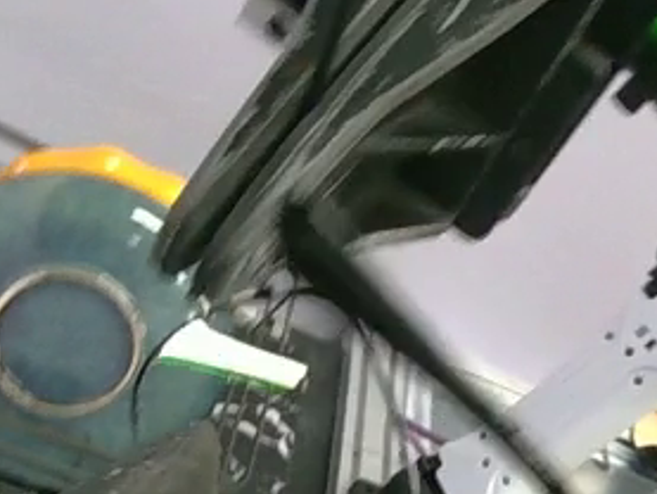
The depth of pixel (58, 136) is 85.5 cm.
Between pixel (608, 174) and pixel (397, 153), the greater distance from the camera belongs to pixel (608, 174).
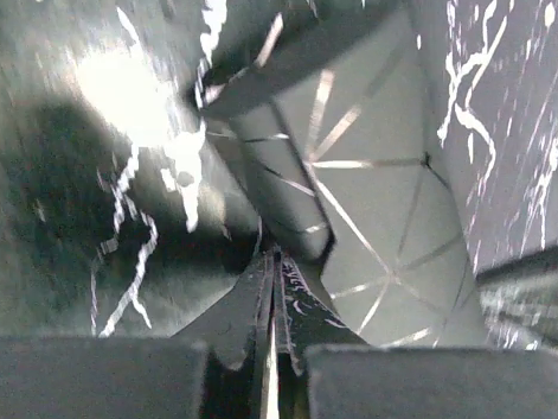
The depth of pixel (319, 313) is 9.5 cm.
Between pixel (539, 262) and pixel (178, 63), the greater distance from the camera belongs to pixel (539, 262).
